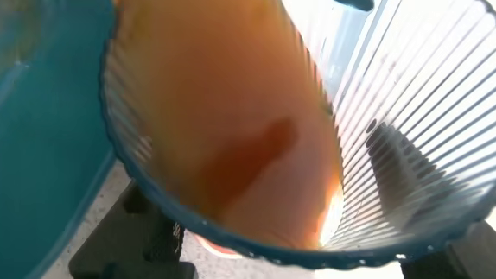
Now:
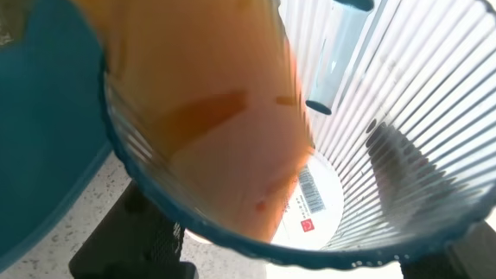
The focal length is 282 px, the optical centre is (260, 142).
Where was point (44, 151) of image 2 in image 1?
[48, 186]
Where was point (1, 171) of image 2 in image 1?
[13, 209]
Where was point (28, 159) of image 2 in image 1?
[35, 195]
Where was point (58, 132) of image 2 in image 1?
[59, 167]
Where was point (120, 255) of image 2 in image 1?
on the gripper
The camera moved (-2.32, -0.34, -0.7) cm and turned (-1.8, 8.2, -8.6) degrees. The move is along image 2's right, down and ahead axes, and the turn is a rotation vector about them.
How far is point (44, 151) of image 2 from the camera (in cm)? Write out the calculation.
Same point in image 1: (48, 186)
Lens distortion: small
With the camera's turn undone = (48, 186) rotated by (1.8, -8.2, 8.6) degrees = (-27, 143)
Shift in x = -27 - 44 = -71 px
Pixels from centre = -27 - 260 = -287 px
Depth = (focal length · move right - pixels from centre · move ahead) / shift = (282 · (-2.32) - (-287) · (-0.7)) / (-71) = (-654.24 - 200.9) / (-71) = -855.14 / (-71) = 12.0 cm
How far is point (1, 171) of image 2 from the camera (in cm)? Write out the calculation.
Same point in image 1: (13, 209)
Lens distortion: small
With the camera's turn undone = (13, 209) rotated by (1.8, -8.2, 8.6) degrees = (-76, 163)
Shift in x = -76 - 1 = -77 px
Pixels from centre = -76 - 260 = -336 px
Depth = (focal length · move right - pixels from centre · move ahead) / shift = (282 · (-2.32) - (-336) · (-0.7)) / (-77) = (-654.24 - 235.2) / (-77) = -889.44 / (-77) = 11.6 cm
